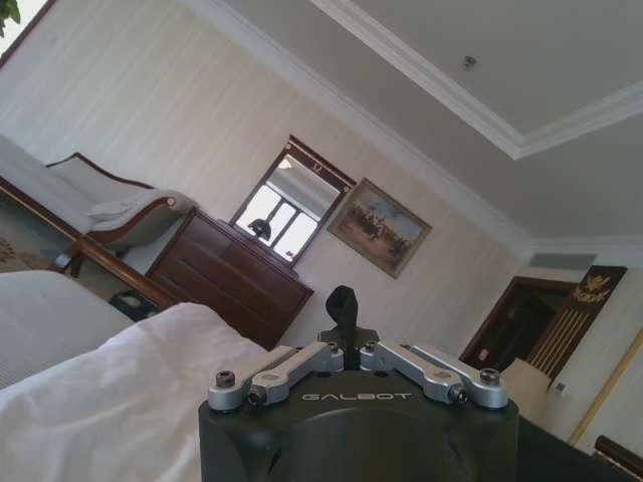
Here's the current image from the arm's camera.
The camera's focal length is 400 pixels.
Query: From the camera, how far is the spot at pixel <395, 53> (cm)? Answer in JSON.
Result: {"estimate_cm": 262.7}
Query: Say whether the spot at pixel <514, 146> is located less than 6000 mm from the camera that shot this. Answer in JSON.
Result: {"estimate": true}
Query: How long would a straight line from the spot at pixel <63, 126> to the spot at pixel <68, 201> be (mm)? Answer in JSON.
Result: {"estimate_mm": 995}
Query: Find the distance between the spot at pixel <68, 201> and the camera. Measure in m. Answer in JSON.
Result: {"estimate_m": 2.765}
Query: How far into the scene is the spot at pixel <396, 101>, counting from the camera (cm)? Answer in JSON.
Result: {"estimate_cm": 311.3}
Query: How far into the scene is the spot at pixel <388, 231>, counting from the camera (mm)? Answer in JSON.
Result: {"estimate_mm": 3657}
